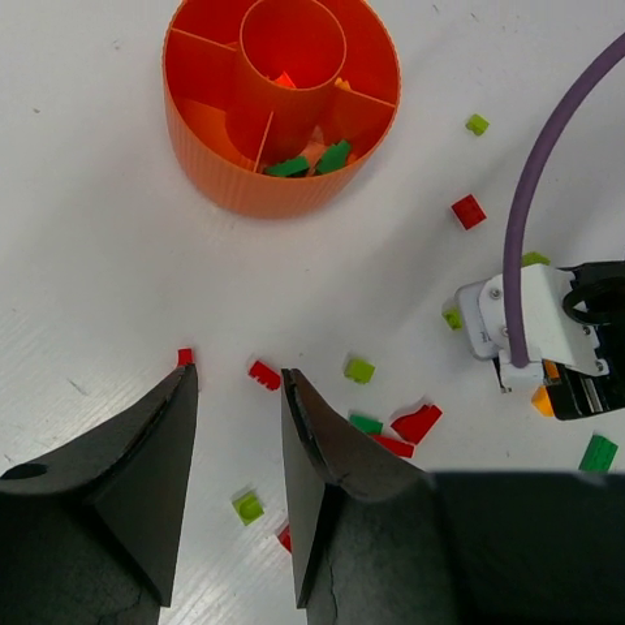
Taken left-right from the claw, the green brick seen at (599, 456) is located 27.1 cm right.
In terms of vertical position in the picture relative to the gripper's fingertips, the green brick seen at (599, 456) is further down.
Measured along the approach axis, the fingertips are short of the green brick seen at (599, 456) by 8.8 cm.
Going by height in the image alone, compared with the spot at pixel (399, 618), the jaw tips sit higher.
